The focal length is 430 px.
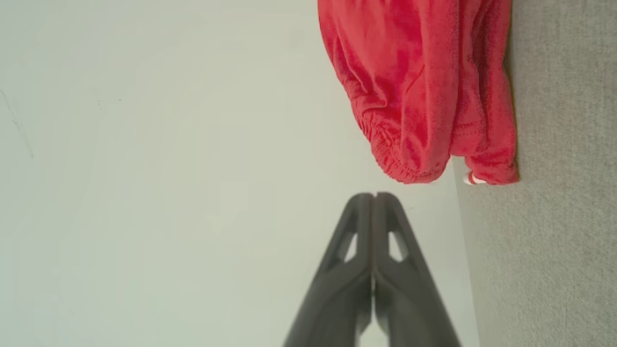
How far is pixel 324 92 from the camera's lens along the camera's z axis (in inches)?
20.48

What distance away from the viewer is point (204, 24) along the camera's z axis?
1.634ft

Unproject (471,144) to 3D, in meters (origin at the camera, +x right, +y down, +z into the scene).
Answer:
(0.091, -0.016, 0.232)

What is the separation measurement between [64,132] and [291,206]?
27.9 cm

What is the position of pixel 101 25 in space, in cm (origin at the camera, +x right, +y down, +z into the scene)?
(-22.2, -16.2, 50.7)

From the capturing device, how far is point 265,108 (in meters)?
0.531

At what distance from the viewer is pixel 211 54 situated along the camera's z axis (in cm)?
51.0

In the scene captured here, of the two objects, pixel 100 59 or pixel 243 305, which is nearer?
pixel 100 59

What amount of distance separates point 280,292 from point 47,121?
0.358 m

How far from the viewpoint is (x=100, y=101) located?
0.540 meters

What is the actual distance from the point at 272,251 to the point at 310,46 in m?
0.280

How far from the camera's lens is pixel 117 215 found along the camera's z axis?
1.964 ft

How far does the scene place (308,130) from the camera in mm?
539

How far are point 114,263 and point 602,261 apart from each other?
23.73 inches

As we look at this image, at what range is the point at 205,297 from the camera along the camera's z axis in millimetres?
643

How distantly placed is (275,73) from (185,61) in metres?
0.100

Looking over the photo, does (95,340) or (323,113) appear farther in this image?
(95,340)

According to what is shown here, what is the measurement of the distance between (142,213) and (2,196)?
168 mm

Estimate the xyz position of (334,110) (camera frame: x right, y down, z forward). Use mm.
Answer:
(32, -77, 527)

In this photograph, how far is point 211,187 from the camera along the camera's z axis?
57.6 cm

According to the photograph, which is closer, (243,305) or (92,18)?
(92,18)
